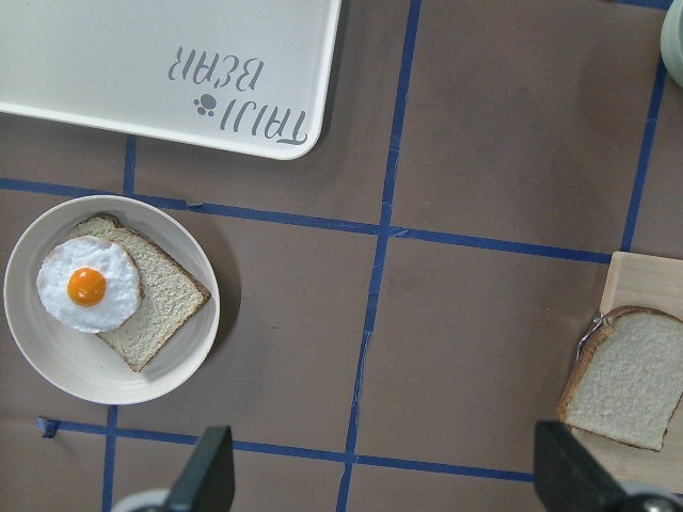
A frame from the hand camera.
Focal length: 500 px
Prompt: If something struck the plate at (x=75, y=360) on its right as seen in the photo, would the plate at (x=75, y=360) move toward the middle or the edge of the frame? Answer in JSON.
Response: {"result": "the edge"}

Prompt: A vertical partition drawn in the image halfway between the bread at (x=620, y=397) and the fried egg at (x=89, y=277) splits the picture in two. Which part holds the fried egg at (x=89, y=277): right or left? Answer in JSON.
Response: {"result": "left"}

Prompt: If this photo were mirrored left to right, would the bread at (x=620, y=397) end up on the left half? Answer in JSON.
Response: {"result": "yes"}

